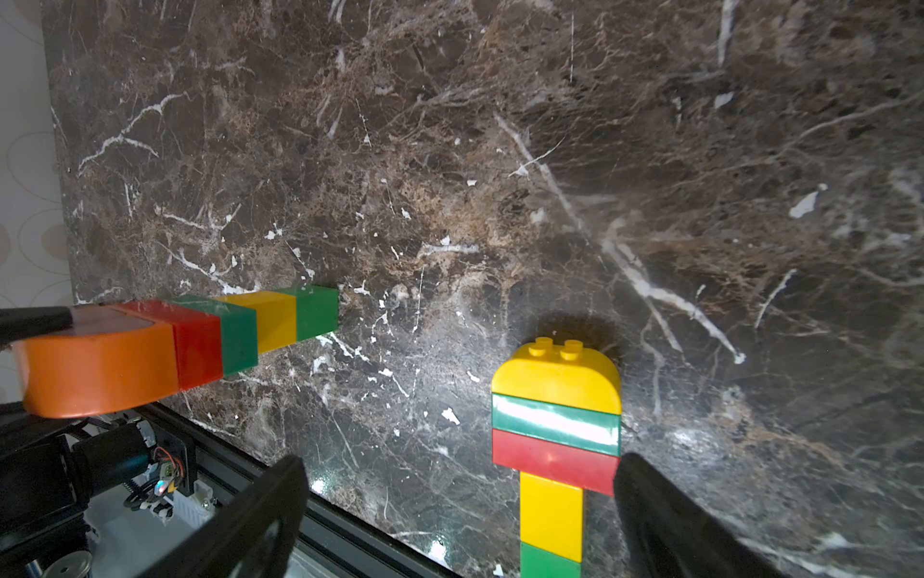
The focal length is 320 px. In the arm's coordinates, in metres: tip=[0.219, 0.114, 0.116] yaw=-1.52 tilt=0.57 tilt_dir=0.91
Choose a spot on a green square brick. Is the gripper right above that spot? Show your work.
Green square brick: at (238, 318)
Going straight down, the gripper lands at: (530, 379)
Gap right in the picture ≈ -0.151 m
Gap up in the picture ≈ 0.025 m
Picture right, in the arm's axes = (cos(yaw), sin(yaw)) = (cos(-1.52), sin(-1.52)) = (0.051, -0.999)
Picture up, in the arm's axes = (-sin(yaw), cos(yaw)) = (0.999, 0.051)
Move = gap right × picture right + gap up × picture up = -0.151 × (0.051, -0.999) + 0.025 × (0.999, 0.051) = (0.017, 0.152) m
Goal = tip + move = (0.219, 0.114) + (0.017, 0.152) = (0.236, 0.266) m
Length of the move = √(0.017² + 0.152²) = 0.153 m
Lined up (within 0.02 m)? 0.153 ≥ 0.02, so no
